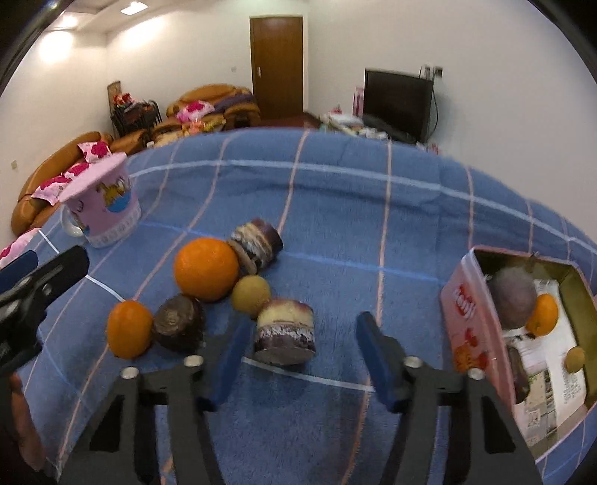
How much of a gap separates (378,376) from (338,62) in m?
3.15

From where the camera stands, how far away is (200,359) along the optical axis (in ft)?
0.23

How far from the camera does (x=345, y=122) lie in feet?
5.44

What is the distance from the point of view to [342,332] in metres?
0.14

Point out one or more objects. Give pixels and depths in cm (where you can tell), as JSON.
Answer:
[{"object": "dark round fruit", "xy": [179, 327], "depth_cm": 11.5}, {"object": "pink tin", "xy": [470, 317], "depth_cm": 10.9}, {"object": "yellow-green fruit", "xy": [251, 295], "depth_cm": 13.5}, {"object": "purple fruit", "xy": [512, 297]}, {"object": "yellow fruit", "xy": [575, 359]}]

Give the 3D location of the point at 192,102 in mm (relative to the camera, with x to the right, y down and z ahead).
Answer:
(-1650, -2360, 2625)

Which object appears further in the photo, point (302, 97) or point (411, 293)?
point (302, 97)

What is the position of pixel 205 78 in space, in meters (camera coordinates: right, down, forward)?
(-1.584, -2.967, 2.713)

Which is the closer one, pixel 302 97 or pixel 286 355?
pixel 286 355

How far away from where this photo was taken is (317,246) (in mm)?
188

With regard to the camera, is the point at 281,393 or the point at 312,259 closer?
the point at 281,393

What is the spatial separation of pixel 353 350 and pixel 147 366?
0.444 feet

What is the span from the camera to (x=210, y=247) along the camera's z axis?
0.14m

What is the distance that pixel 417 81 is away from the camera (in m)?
0.95

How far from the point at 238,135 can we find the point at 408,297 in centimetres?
24.6

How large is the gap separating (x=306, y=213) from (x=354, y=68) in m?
2.60

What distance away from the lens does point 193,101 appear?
263.0 cm

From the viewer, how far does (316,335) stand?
137mm
